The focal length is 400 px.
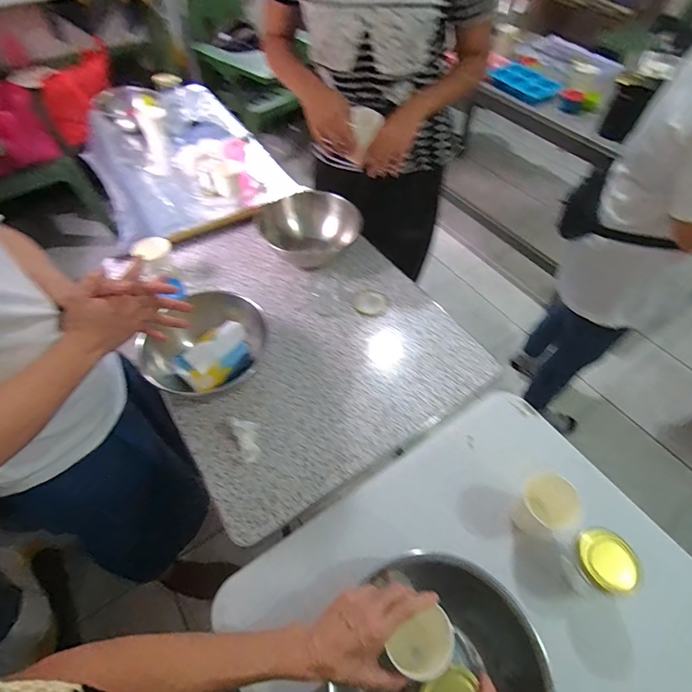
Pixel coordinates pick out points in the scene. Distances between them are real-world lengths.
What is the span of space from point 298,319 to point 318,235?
237 millimetres

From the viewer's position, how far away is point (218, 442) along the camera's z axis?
27.46 inches

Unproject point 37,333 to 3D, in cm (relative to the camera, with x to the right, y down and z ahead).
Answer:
(-40.7, -1.6, 52.8)

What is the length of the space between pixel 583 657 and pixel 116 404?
770 mm

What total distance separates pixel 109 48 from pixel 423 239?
1.80m

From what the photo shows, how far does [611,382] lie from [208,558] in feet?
5.28

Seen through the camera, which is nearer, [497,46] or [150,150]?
[150,150]

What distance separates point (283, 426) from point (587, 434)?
4.537 feet

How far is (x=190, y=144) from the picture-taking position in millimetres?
1202

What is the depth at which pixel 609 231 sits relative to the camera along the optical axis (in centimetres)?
88.0

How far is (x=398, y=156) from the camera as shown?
2.772 ft

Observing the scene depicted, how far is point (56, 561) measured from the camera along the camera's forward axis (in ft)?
3.21

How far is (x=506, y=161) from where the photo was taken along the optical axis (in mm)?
2158

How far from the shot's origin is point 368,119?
796 millimetres

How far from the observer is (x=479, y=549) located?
1.822 ft

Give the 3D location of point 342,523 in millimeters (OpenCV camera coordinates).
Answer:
(-5, 261, 586)

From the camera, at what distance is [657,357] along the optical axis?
4.927 feet

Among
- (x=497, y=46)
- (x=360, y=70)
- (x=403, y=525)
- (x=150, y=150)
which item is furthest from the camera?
(x=497, y=46)

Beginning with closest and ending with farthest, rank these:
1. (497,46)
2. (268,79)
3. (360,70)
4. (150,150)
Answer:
(360,70), (150,150), (497,46), (268,79)

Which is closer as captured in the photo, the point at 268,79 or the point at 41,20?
the point at 41,20

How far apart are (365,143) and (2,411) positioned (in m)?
0.75

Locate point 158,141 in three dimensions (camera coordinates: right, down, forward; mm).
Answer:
(-554, -601, 1178)
